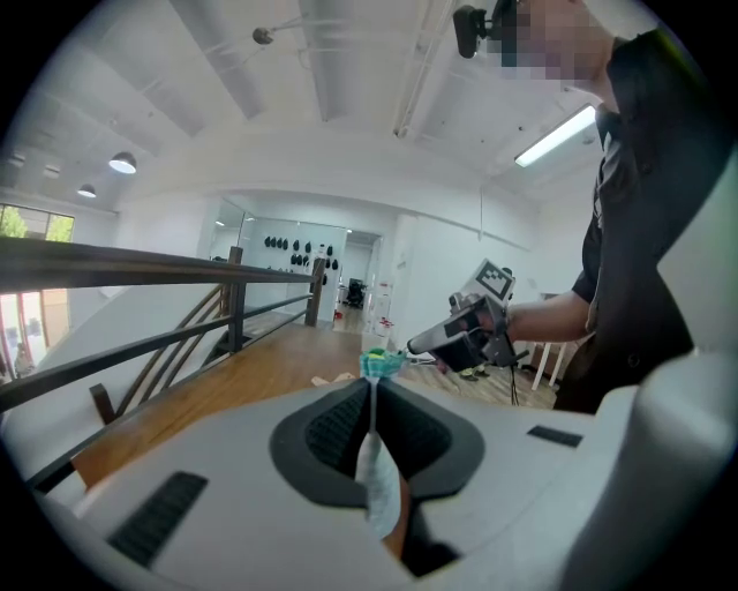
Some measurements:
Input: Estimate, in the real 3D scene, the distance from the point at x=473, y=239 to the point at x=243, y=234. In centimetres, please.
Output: approximately 491 centimetres
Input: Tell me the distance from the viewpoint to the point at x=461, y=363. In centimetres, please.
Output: approximately 25 centimetres
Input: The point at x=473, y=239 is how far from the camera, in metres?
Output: approximately 2.37 metres
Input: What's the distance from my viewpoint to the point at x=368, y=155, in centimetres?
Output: approximately 215 centimetres
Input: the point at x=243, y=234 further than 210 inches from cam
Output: no
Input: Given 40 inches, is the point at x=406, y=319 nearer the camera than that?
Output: no
